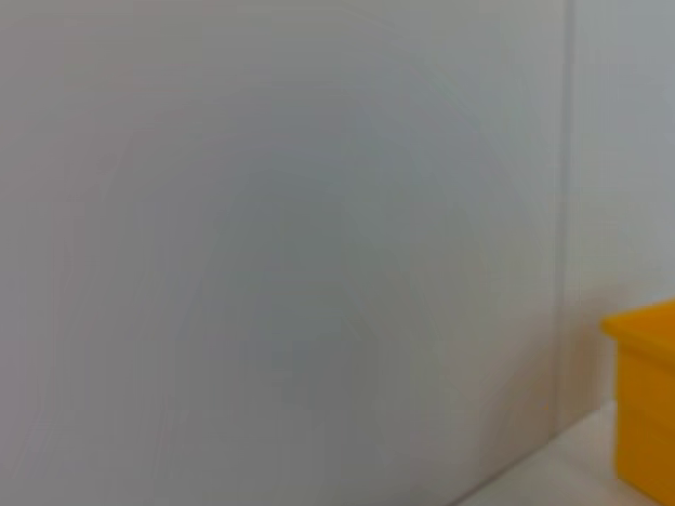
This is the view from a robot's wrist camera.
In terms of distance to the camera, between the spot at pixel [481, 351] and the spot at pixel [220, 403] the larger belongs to the spot at pixel [481, 351].
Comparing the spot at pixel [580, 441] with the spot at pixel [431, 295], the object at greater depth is the spot at pixel [580, 441].
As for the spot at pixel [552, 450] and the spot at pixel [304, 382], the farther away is the spot at pixel [552, 450].
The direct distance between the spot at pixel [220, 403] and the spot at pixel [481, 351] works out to 20.0 centimeters.
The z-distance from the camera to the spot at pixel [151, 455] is 27.9 centimeters.
